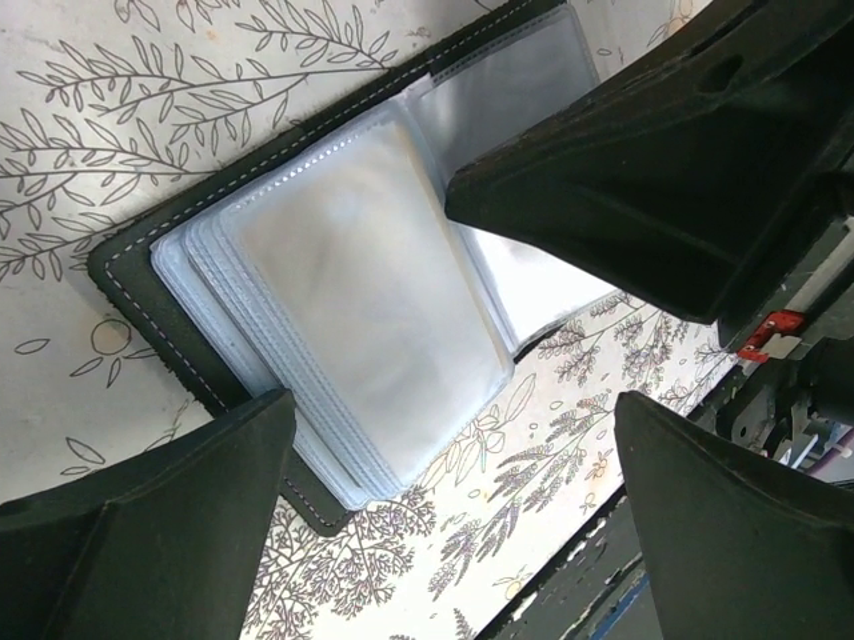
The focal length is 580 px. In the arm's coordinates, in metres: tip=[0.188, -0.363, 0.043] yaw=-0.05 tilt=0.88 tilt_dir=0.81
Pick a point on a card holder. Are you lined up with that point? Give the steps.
Card holder: at (120, 267)
Going straight down, the gripper lands at: (408, 375)
Offset right in the picture ≈ -0.067 m
Offset up in the picture ≈ 0.037 m
Picture right, in the arm's axes = (cos(yaw), sin(yaw)) = (cos(-0.05), sin(-0.05)) = (0.999, -0.050)
Picture up, in the arm's axes = (-sin(yaw), cos(yaw)) = (0.050, 0.999)
Move = offset right × picture right + offset up × picture up = -0.067 × (0.999, -0.050) + 0.037 × (0.050, 0.999) = (-0.065, 0.040) m
Goal = tip + move = (0.188, -0.363) + (-0.065, 0.040) = (0.123, -0.323) m
Length of the move = √((-0.065)² + 0.040²) = 0.076 m
Lined up (within 0.02 m)? 0.076 ≥ 0.02, so no
